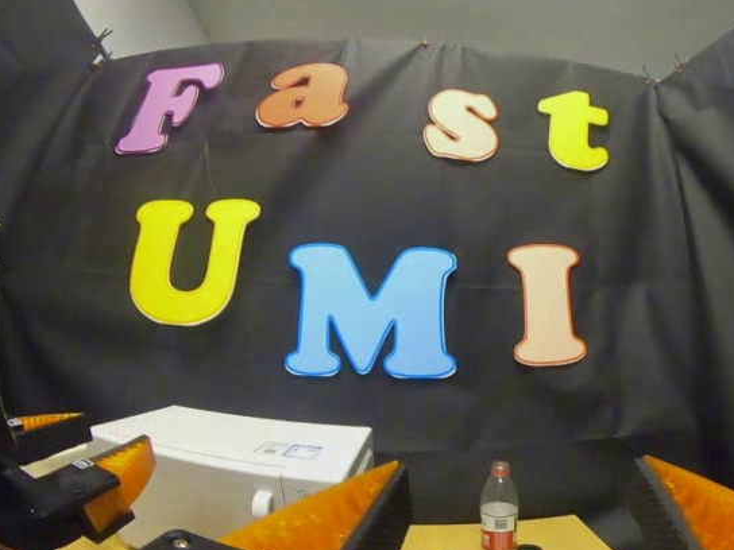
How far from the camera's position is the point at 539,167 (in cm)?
95.0

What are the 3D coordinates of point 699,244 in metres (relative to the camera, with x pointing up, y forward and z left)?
(0.083, 0.725, -0.700)

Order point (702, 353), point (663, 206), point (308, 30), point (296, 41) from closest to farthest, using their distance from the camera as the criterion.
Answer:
point (702, 353) < point (663, 206) < point (296, 41) < point (308, 30)

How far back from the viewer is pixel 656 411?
0.72m

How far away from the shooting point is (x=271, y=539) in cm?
9.5

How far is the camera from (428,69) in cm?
106.1

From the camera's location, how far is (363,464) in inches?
24.73

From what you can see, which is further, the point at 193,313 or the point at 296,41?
the point at 296,41

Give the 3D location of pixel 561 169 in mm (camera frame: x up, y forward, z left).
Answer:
(300, 945, -457)

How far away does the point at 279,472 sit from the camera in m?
0.48

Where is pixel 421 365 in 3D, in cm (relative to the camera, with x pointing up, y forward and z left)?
(-20.6, 84.5, -10.3)

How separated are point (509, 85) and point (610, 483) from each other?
1.16m

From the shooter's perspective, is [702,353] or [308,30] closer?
[702,353]

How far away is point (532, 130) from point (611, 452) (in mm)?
901

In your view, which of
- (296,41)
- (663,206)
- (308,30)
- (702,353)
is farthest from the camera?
(308,30)

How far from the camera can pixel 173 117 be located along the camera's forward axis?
1033mm

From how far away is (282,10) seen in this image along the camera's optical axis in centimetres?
194.3

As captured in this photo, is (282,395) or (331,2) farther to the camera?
(331,2)

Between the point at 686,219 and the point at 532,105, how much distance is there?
527 millimetres

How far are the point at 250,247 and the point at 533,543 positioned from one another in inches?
33.80

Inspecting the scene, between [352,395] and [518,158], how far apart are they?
2.356ft

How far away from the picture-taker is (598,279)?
854 millimetres

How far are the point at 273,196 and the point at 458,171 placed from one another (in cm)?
42.6
